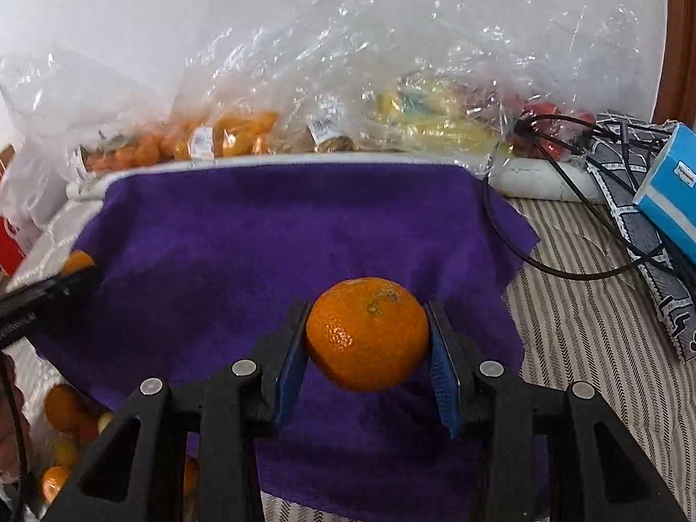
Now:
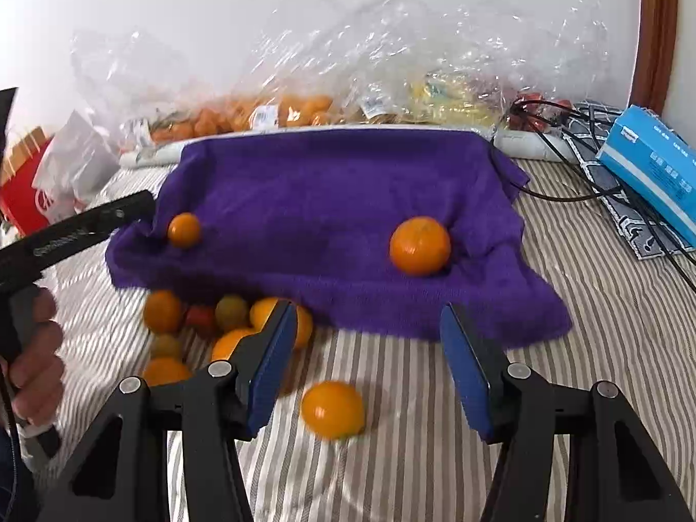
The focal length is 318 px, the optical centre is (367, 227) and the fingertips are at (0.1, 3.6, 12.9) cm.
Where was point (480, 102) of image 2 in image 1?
[469, 121]
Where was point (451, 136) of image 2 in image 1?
[425, 172]
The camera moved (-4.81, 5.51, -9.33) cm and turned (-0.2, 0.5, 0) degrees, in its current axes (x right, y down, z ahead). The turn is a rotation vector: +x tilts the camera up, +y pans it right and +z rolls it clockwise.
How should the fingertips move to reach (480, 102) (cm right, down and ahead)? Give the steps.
Match in image 1: (469, 121)
Lens distortion: too large to triangulate
Depth by eye ≈ 30.0 cm
Right of the camera ≈ 11.8 cm
Down from the camera ≈ -13.1 cm
Offset = (right, down, depth) - fingertips = (11.8, -13.1, 30.0) - (0.1, 3.6, 12.9) = (11.7, -16.7, 17.1) cm
Between the fingers? no
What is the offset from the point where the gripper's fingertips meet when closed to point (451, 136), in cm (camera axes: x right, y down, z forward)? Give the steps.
Match in image 1: (425, 172)
Lens distortion: too large to triangulate
Depth by eye ≈ 31.5 cm
Right of the camera ≈ 8.7 cm
Down from the camera ≈ -9.5 cm
Offset = (right, down, depth) - fingertips = (8.7, -9.5, 31.5) - (0.1, 3.6, 12.9) = (8.6, -13.1, 18.6) cm
Between the fingers? no
